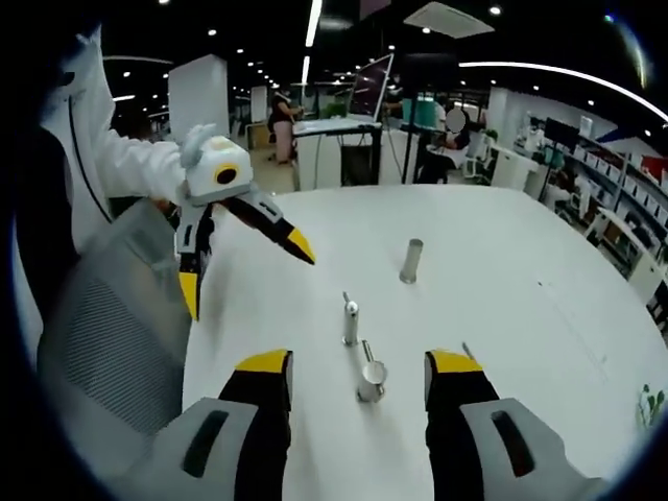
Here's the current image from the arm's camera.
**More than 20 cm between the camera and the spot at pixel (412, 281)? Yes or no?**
yes

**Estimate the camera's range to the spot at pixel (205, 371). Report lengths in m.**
Somewhere near 0.191 m.

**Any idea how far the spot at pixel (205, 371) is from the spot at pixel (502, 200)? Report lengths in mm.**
Roughly 904 mm in a straight line.

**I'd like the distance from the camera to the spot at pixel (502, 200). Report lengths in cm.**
About 63.6 cm from the camera.

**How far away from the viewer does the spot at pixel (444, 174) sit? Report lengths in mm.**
It's about 2197 mm away.

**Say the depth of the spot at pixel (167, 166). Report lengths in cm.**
20.9 cm.

